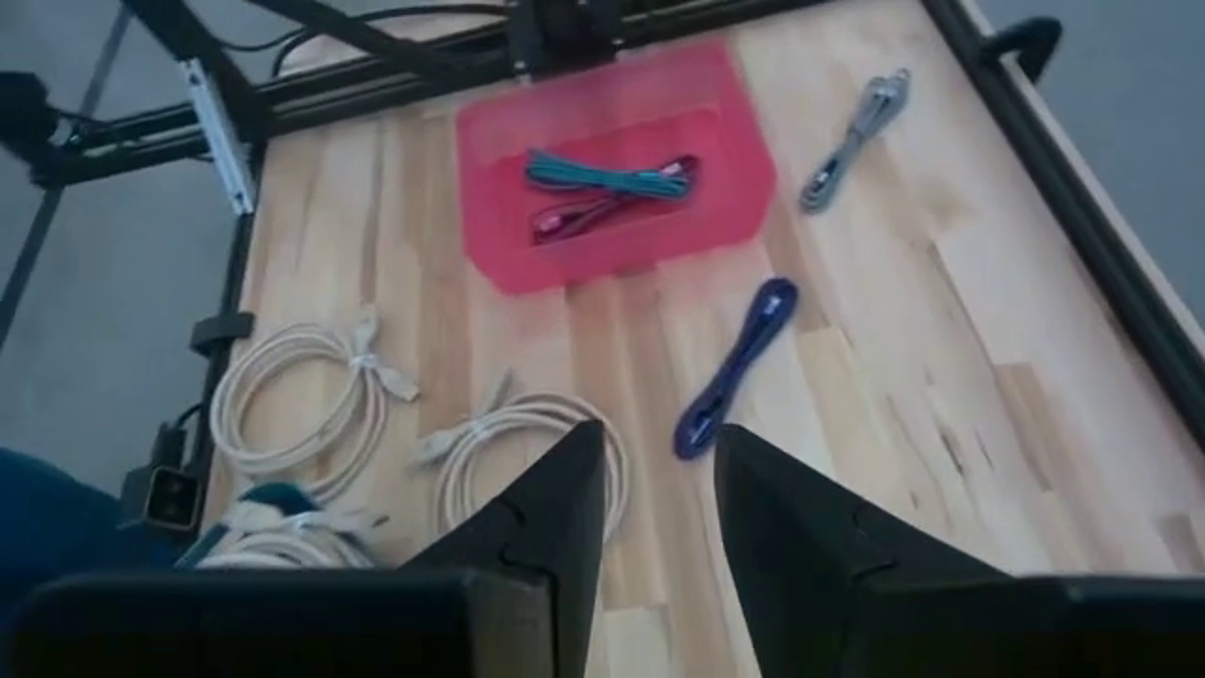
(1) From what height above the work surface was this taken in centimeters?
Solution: The camera is at 44.6 cm.
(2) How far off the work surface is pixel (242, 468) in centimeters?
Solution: It's 2.1 cm up.
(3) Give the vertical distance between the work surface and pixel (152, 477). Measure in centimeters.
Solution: It's 5.1 cm up.
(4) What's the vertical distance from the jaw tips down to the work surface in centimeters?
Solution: The drop is 34.0 cm.
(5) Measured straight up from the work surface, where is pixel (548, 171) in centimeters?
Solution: Its height is 1.9 cm.
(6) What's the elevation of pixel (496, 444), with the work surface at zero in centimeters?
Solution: It's 0.0 cm up.
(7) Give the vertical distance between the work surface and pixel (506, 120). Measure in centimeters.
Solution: It's 4.8 cm up.
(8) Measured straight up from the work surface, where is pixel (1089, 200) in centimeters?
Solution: Its height is 1.7 cm.
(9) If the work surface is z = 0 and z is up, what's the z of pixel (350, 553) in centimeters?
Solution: Its height is 8.5 cm.
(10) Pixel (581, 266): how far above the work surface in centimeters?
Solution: It's 2.5 cm up.
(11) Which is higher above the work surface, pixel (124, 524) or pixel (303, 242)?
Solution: It's pixel (124, 524).
